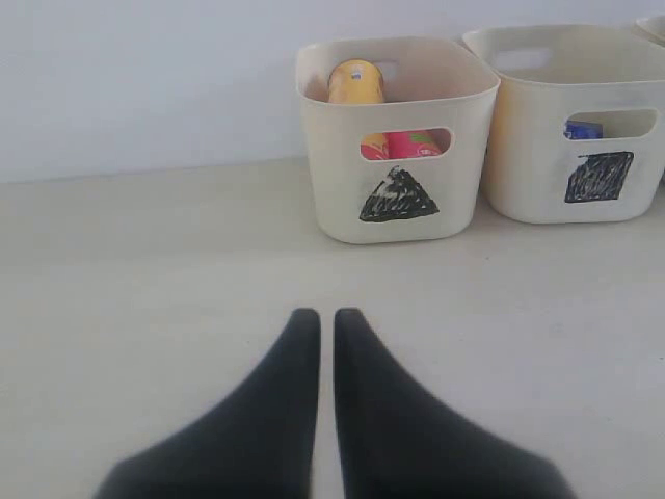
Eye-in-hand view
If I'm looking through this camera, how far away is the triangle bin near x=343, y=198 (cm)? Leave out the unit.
47.5
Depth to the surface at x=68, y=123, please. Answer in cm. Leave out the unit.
65.9
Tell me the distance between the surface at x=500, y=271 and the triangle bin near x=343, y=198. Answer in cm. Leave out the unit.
15.5
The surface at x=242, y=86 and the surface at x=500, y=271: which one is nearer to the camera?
surface at x=500, y=271
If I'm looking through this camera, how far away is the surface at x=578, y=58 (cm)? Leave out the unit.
62.7
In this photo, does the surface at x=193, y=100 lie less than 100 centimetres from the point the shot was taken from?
Yes.
